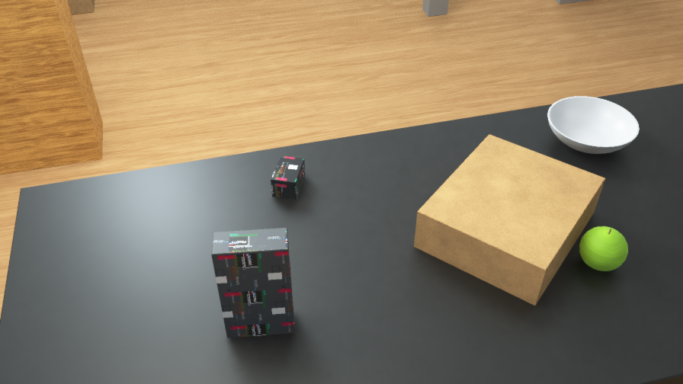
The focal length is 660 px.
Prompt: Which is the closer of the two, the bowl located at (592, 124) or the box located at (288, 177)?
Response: the box

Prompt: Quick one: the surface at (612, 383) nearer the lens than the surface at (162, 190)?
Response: yes

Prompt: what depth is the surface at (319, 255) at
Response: approx. 104.4 cm

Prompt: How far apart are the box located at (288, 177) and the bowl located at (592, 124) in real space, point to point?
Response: approx. 62.1 cm

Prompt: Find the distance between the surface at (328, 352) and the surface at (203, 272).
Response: approx. 24.4 cm

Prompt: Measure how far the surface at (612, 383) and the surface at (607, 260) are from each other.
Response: approx. 19.1 cm

